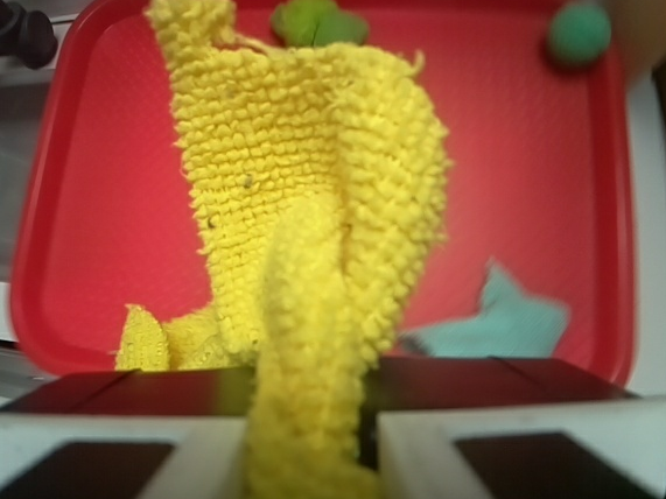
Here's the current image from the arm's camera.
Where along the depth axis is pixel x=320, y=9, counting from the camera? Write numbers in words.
Three hundred thirteen millimetres.

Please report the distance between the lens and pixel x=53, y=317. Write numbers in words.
Two hundred ninety-eight millimetres.

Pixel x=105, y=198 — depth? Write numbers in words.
Three hundred sixteen millimetres.

